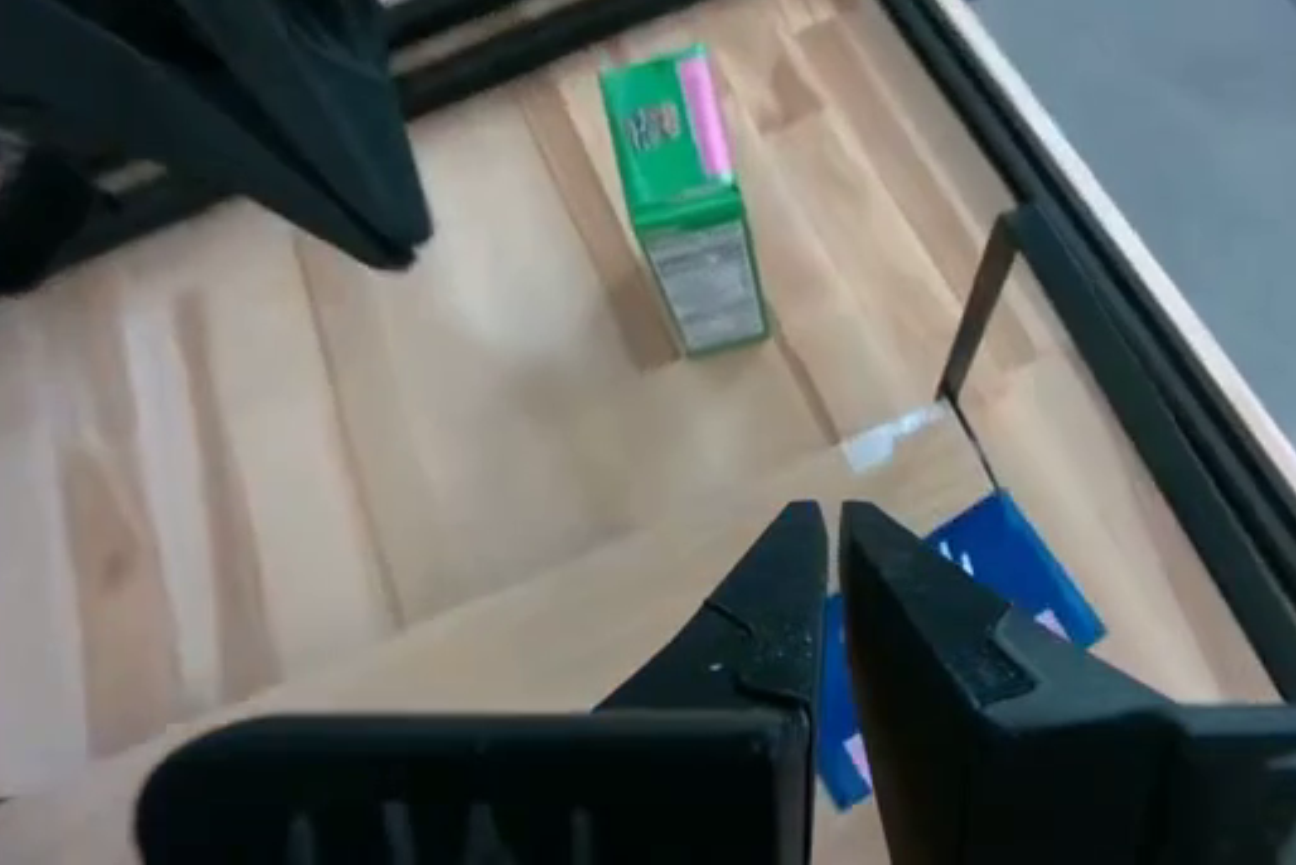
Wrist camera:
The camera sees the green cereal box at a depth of twenty-nine centimetres.
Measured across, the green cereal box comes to four centimetres.
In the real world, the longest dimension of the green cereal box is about thirteen centimetres.
